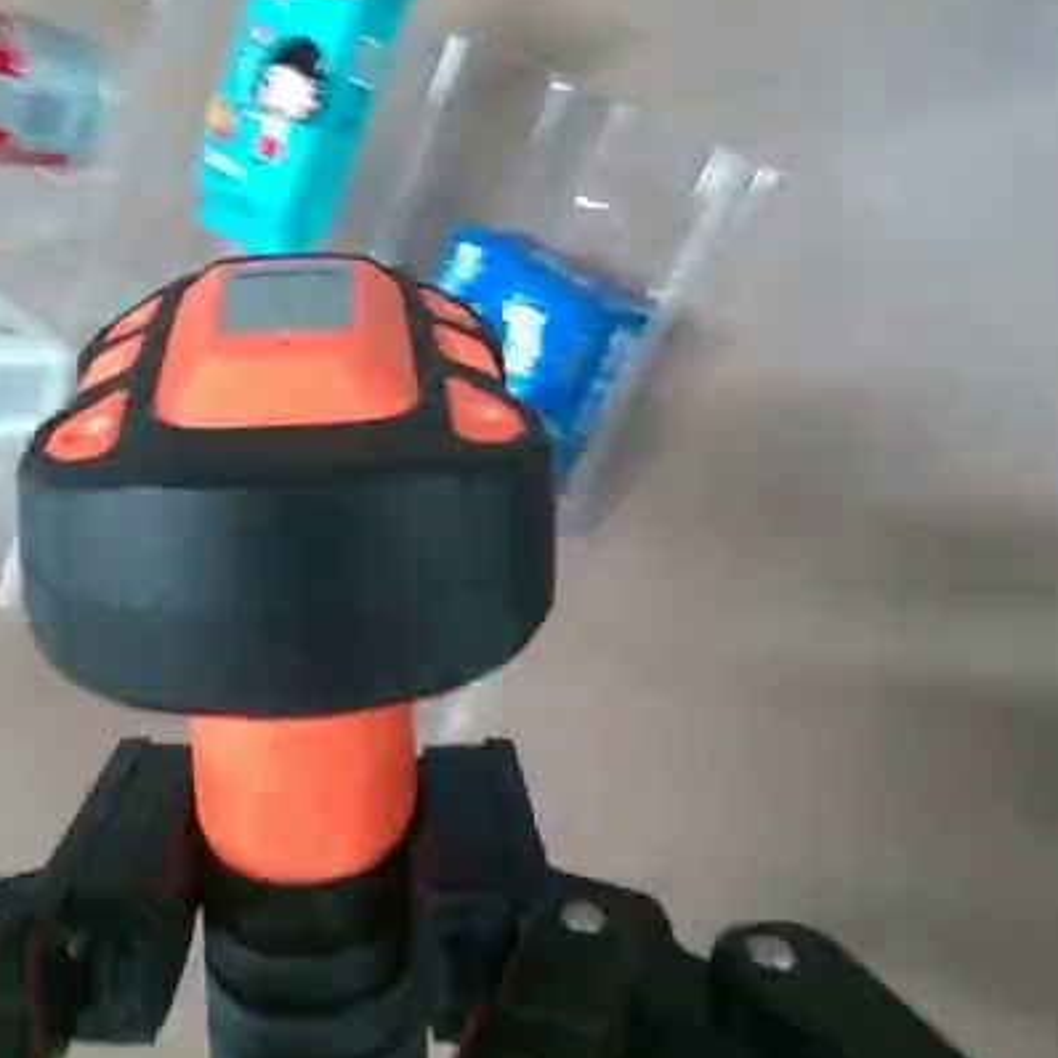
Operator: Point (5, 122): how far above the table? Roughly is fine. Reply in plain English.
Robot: Point (5, 122) is 0.19 m above the table.
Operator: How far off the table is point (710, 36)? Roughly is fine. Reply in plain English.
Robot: Measured up from the table, point (710, 36) is at 0.00 m.
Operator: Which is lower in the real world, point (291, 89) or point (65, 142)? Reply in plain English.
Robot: Of point (291, 89) and point (65, 142), point (291, 89) is lower.
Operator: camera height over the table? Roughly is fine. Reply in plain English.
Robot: The lens's height over the table is 0.40 m.
